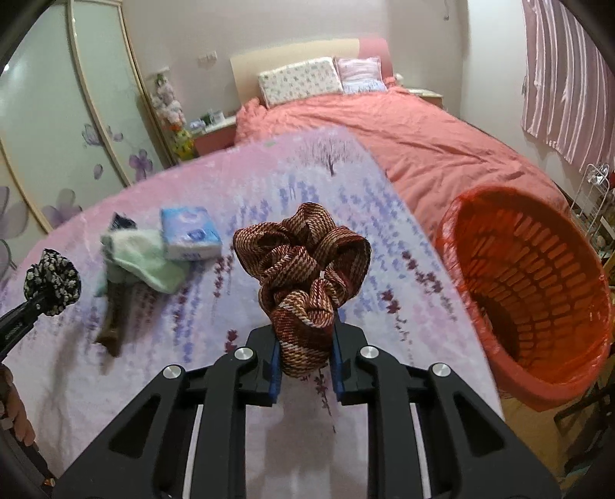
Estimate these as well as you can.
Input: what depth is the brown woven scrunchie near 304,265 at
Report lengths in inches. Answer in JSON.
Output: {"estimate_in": 4.4}
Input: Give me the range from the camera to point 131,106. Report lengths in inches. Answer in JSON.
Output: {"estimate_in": 51.0}
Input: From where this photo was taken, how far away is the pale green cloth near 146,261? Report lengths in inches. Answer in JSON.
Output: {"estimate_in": 6.8}
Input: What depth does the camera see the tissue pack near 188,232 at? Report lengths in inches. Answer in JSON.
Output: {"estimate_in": 7.4}
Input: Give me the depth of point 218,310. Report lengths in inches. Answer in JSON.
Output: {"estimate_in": 6.7}
